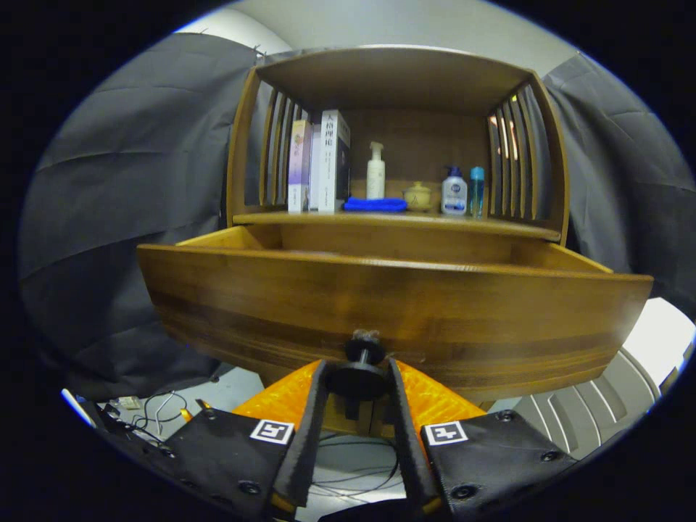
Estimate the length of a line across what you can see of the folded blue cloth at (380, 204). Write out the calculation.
Actual size ≈ 13.4 cm
Edges: (344, 204), (407, 205)
Apparent size = √((407 - 344)² + (205 - 204)²) = 63 px
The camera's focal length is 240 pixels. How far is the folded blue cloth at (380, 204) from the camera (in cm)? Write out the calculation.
Depth = focal length · actual size / apparent size = 240 · 13.4 / 63 = 51.0 cm
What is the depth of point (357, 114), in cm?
55.4
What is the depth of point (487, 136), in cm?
50.7
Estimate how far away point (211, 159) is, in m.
0.725
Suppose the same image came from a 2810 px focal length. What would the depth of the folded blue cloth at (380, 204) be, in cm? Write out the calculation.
Depth = focal length · actual size / apparent size = 2810 · 13.4 / 63 = 597.7 cm
